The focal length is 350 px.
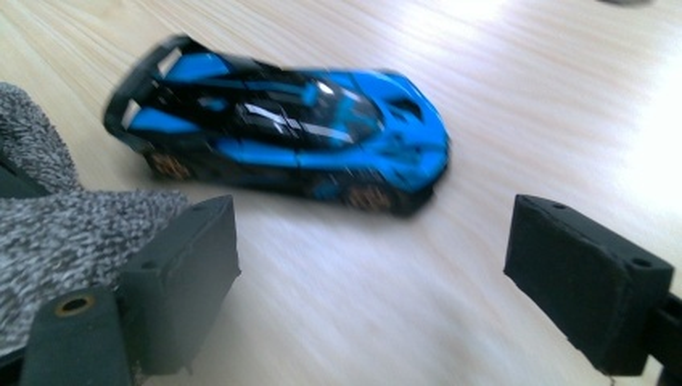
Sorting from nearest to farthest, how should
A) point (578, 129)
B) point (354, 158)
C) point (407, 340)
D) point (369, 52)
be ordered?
point (407, 340) < point (354, 158) < point (578, 129) < point (369, 52)

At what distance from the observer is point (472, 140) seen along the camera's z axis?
0.576 ft

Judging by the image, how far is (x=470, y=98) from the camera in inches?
7.61

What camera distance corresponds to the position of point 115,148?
0.587ft

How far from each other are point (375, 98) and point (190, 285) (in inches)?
4.79

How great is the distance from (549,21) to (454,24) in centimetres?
6.5

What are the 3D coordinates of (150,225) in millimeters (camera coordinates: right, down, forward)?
(-54, 10, 100)

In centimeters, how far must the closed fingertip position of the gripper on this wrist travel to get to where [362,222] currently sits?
3.9

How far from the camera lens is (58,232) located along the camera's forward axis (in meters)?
0.09

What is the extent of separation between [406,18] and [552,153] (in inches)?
5.43

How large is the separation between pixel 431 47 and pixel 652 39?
0.14m

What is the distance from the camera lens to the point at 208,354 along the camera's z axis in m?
0.12

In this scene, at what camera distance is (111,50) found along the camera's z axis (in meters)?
0.23

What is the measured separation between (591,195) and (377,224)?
9.7cm

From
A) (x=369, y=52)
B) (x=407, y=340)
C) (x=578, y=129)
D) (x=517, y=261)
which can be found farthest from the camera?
(x=369, y=52)

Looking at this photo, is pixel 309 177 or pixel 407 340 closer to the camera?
pixel 407 340

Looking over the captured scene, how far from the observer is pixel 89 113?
0.640 ft

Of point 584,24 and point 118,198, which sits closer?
point 118,198

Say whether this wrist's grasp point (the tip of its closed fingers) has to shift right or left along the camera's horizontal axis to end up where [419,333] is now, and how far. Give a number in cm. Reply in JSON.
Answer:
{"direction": "right", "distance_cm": 1.9}

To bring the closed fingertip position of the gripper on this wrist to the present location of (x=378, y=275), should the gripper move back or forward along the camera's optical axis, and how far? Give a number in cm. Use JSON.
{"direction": "forward", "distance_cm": 2.5}

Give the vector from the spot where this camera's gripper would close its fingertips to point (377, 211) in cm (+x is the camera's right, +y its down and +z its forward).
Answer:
(0.7, 0.2, 4.1)

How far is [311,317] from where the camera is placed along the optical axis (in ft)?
0.42

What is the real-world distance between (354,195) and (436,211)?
0.121 ft

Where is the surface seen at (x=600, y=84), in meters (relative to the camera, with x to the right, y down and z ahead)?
(0.148, -0.062, 0.198)

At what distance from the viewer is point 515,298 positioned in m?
0.13

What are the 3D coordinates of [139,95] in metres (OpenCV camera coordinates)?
(-0.092, -0.044, 0.158)

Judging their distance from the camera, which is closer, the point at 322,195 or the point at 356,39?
the point at 322,195
